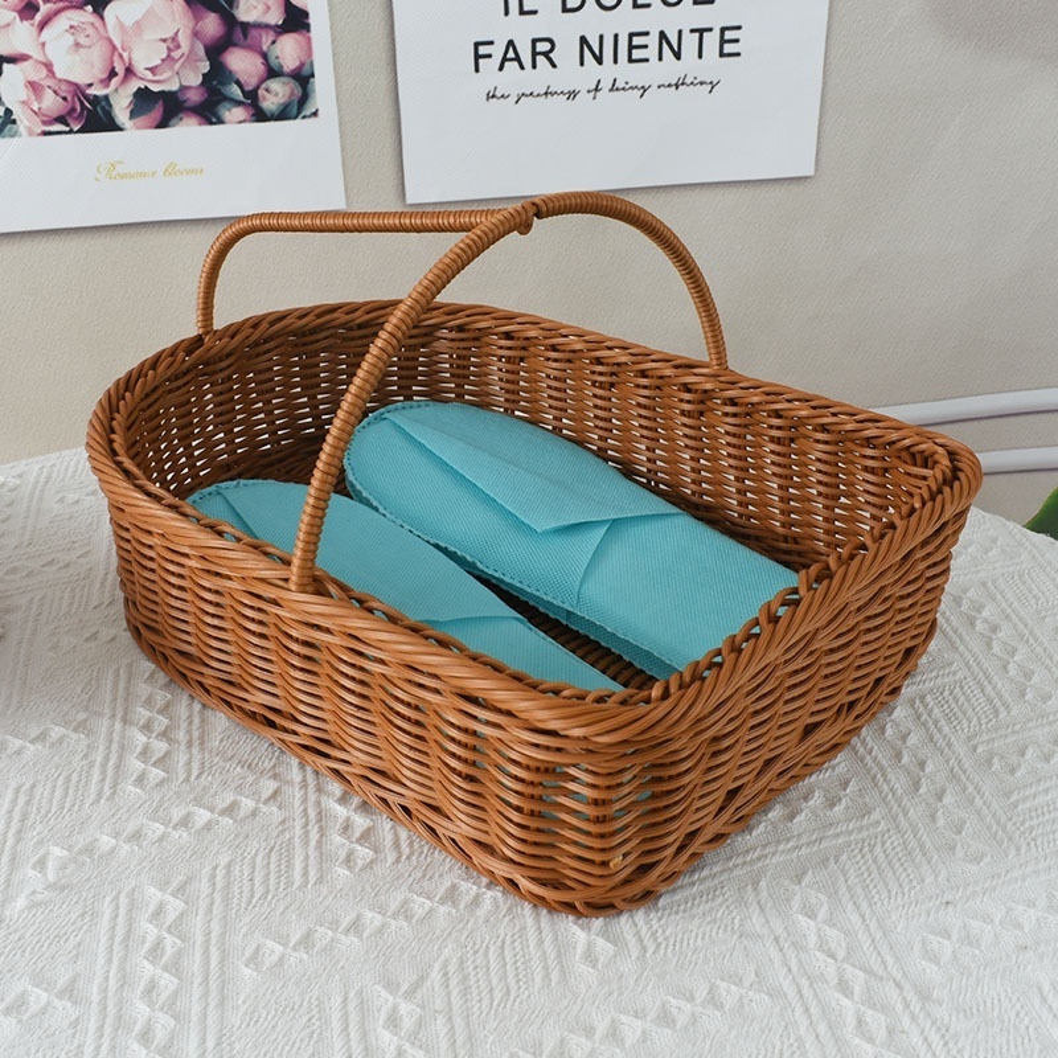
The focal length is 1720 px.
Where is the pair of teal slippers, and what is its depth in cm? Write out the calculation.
Location: (517, 544)
Edge pixels: (195, 496), (771, 597)
Span in the image = √((771 - 195)² + (597 - 496)²) = 585 px
Real span ≈ 28.5 cm
Distance from the camera = focal length · real span / span in the image = 1720 · 28.5 / 585 = 83.8 cm
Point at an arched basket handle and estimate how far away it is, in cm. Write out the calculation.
Location: (430, 291)
Edge pixels: (295, 541), (632, 204)
Span in the image = √((632 - 295)² + (541 - 204)²) = 477 px
Real span ≈ 19.6 cm
Distance from the camera = focal length · real span / span in the image = 1720 · 19.6 / 477 = 70.7 cm
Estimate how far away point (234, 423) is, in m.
0.923
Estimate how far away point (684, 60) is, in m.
1.102
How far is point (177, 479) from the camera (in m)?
0.896
